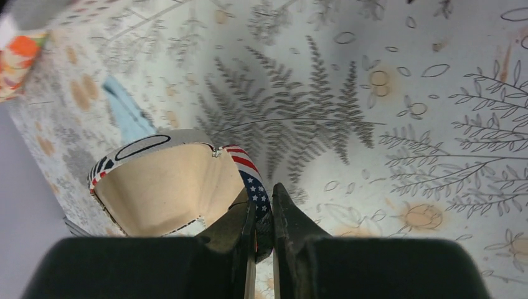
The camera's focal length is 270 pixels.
From the fingertips, the distance to the light blue cloth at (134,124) comes to 8 in.
